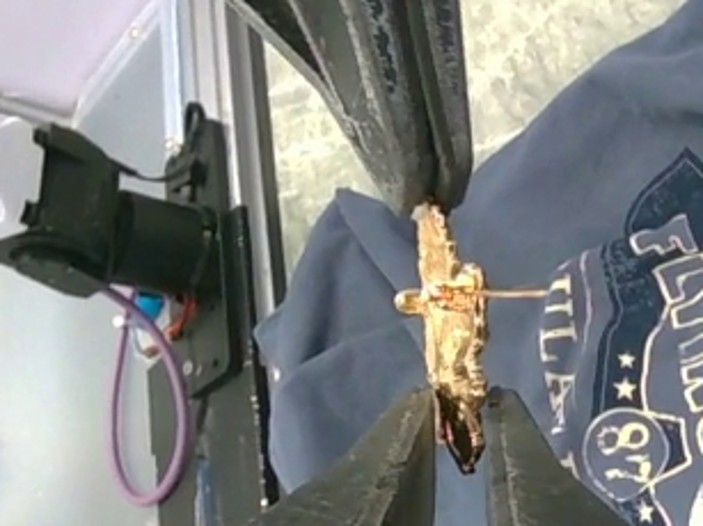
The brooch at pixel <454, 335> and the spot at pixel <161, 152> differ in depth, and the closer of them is the brooch at pixel <454, 335>.
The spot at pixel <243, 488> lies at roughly 54.8 centimetres from the camera.
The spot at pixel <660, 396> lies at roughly 32.8 centimetres from the camera.
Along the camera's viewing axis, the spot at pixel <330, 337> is 46.5 centimetres out.
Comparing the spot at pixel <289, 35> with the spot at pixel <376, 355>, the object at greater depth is the spot at pixel <376, 355>.
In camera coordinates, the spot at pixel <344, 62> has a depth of 14.2 centimetres.
